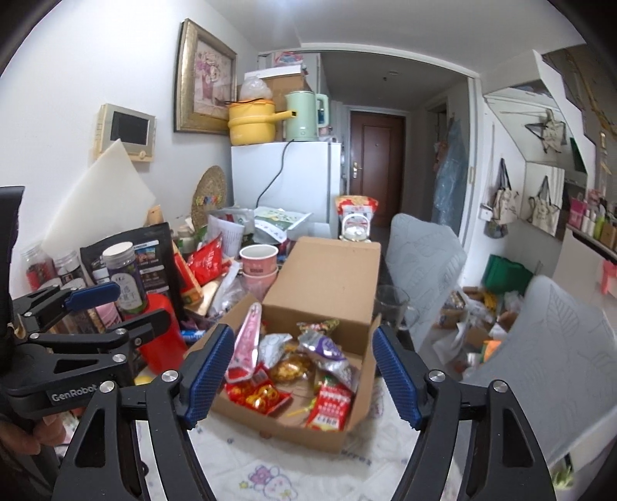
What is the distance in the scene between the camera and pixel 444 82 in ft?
4.697

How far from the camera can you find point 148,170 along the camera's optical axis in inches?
23.42

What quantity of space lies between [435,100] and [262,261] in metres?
2.874

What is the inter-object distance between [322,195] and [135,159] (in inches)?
30.49

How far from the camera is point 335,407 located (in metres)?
0.319

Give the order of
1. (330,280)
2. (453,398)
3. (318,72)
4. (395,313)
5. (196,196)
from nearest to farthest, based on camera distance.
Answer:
(453,398), (395,313), (330,280), (196,196), (318,72)

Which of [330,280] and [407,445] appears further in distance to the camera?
[330,280]

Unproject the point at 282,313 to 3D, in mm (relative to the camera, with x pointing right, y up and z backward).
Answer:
(-43, -104, -489)

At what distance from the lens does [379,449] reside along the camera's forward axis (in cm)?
26.5

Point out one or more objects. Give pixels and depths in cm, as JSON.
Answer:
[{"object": "open cardboard box", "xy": [328, 274], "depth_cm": 54.4}, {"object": "long pink packet", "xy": [245, 347], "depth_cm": 38.6}]

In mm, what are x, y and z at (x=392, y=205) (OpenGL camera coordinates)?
(1481, 963, -3701)

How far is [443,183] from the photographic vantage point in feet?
5.709

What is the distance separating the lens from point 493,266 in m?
1.557

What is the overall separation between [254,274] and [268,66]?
1609 millimetres

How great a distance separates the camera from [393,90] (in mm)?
2070

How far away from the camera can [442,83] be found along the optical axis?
1.478m

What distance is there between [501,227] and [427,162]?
1.527 meters

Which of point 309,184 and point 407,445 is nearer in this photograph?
point 407,445
